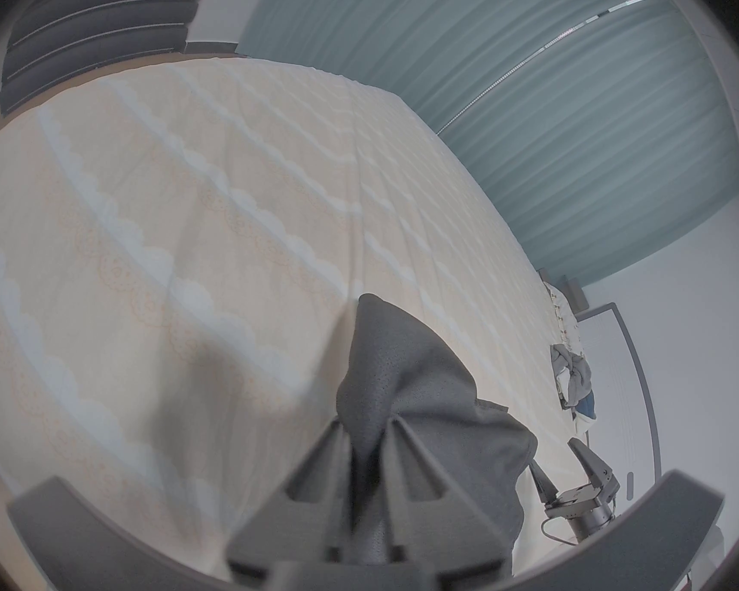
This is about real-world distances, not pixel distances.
Prompt: Report the point-to-point distance between point x=422, y=213 and point x=499, y=144. Reply in plain English.
Response: From point x=422, y=213 to point x=499, y=144 it is 131.0 cm.

Prompt: Give the depth of point x=323, y=200 relative to the camera. Reply in plain English.
Response: Judging by eye, point x=323, y=200 is 19.1 cm from the camera.

Prompt: Give me the depth of point x=499, y=144. Reply in plain English.
Response: The depth of point x=499, y=144 is 108.7 cm.

Prompt: Going by depth from the camera, is point x=422, y=213 the nearer one relative to point x=544, y=210? (yes/no)
Response: Yes.

Prompt: Between point x=247, y=152 and point x=551, y=251, how far is it? Reply in plain English.
Response: Between point x=551, y=251 and point x=247, y=152, the distance is 199.1 cm.

Prompt: How far does the camera sit from point x=247, y=152? Reply in plain English.
Response: From where the picture was taken, point x=247, y=152 is about 15.6 cm away.

